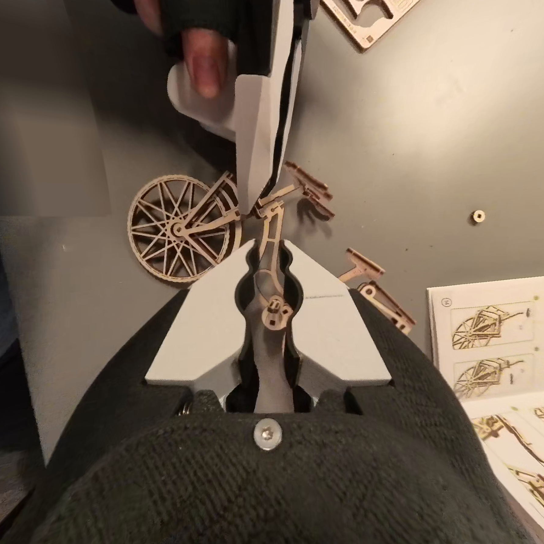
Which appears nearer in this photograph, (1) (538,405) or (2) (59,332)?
(2) (59,332)

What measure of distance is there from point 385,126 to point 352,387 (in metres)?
0.19

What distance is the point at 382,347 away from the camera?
0.07 metres

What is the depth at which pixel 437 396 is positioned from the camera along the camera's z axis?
6.2 cm

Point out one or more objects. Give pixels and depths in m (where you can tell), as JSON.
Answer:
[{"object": "cut-out sheet", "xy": [373, 1], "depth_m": 0.170}, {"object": "grey table", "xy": [420, 131], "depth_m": 0.178}, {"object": "instruction booklet", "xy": [496, 336], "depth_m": 0.182}, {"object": "frame strut", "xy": [272, 235]}, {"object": "wooden bicycle model", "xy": [218, 216]}]

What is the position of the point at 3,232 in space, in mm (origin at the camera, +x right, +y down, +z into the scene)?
(-167, -24, 150)

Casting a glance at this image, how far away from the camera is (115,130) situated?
0.510 feet

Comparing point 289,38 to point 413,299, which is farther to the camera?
point 413,299

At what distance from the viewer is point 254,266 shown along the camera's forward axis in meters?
0.12

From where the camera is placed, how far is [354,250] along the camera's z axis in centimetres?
16.0

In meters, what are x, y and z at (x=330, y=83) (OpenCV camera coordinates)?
(0.042, -0.134, 0.169)

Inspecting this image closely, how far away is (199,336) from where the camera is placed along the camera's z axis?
0.252 feet

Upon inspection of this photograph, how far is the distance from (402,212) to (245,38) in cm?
14.5

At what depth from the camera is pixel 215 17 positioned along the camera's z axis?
9.5cm

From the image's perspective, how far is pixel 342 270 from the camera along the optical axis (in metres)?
0.18

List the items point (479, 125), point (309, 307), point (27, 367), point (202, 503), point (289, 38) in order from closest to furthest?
point (202, 503) < point (309, 307) < point (289, 38) < point (27, 367) < point (479, 125)

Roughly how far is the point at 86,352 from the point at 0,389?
9.9 centimetres

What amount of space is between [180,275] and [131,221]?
46 mm
